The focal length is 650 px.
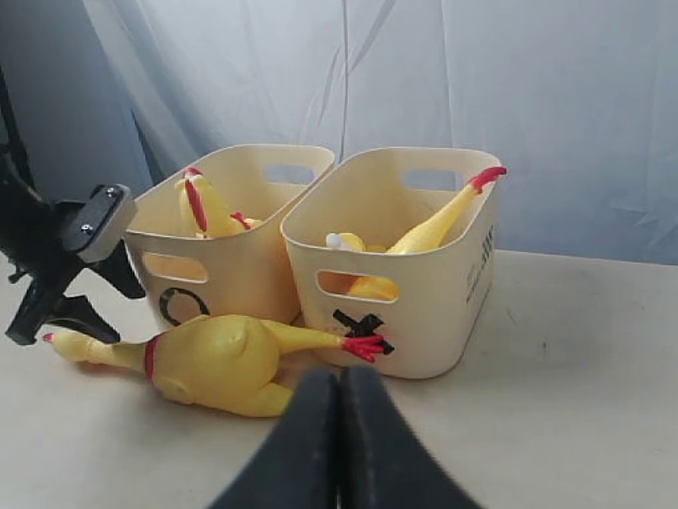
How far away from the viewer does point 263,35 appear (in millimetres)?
1012

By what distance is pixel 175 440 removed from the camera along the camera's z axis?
593 millimetres

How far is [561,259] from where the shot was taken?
78.2cm

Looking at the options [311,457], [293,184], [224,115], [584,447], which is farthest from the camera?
[224,115]

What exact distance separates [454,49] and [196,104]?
0.506 meters

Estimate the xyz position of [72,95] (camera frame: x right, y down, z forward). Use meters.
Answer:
(-0.541, -0.324, 1.336)

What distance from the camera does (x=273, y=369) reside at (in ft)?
1.962

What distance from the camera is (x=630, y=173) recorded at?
2.731 feet

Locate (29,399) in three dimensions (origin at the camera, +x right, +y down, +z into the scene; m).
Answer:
(-0.313, 0.146, 0.674)

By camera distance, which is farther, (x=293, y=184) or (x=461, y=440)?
(x=293, y=184)

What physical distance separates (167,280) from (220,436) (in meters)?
0.160

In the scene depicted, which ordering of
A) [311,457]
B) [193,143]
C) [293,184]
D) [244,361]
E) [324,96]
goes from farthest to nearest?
[193,143] → [324,96] → [293,184] → [244,361] → [311,457]

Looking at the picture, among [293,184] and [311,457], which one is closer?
[311,457]

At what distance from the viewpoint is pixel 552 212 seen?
0.907 metres

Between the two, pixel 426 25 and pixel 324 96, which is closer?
pixel 426 25

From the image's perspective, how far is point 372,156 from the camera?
0.768 meters

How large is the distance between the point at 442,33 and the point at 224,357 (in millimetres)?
535

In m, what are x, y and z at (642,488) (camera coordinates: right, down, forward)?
(0.222, 0.171, 0.488)

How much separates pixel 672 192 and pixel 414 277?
451 mm

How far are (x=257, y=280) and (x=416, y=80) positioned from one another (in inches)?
16.76

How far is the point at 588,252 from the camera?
2.994ft

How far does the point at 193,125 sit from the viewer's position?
1.198 metres

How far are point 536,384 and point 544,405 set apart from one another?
1.11 inches
